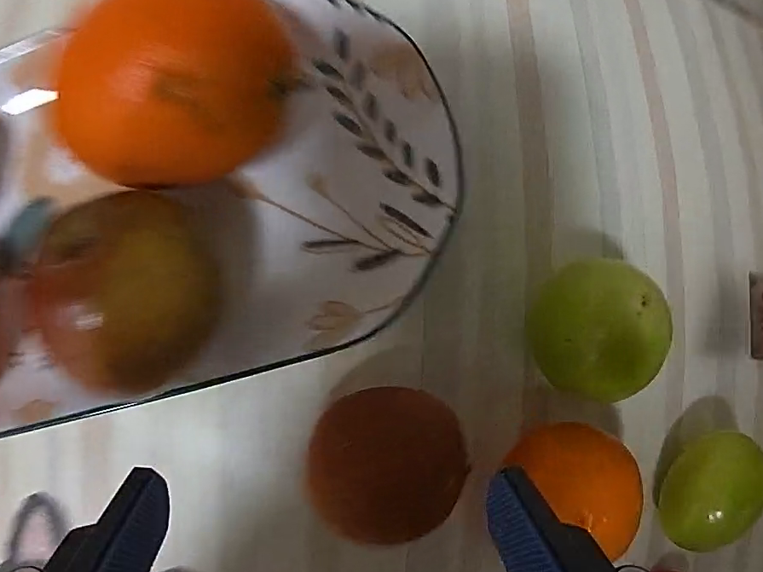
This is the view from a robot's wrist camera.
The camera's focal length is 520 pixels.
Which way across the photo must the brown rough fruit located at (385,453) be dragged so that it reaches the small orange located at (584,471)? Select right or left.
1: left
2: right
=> 2: right
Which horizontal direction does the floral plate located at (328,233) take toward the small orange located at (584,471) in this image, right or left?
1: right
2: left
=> 1: right
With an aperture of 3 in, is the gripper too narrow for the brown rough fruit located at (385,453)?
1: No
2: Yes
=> 1: No
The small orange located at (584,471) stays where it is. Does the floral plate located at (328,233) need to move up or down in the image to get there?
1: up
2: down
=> 2: down
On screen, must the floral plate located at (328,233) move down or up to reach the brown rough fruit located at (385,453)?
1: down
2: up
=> 1: down
